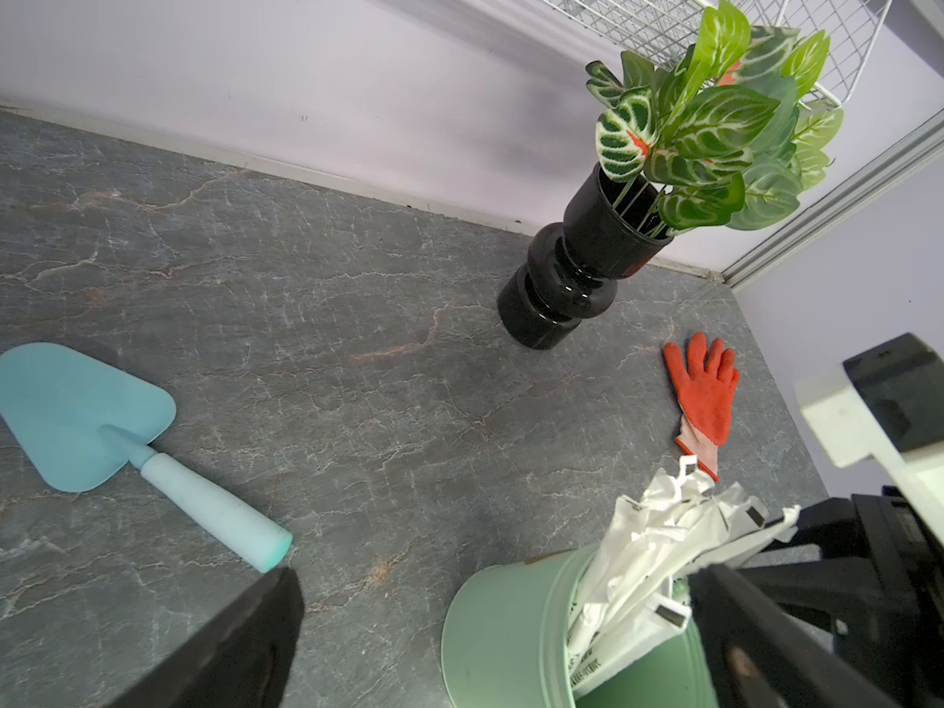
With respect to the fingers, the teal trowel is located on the left.
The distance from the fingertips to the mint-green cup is seventeen centimetres.
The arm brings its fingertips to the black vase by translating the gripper nine centimetres right, one centimetre up and twenty-nine centimetres forward.
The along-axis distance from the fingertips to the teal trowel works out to sixteen centimetres.
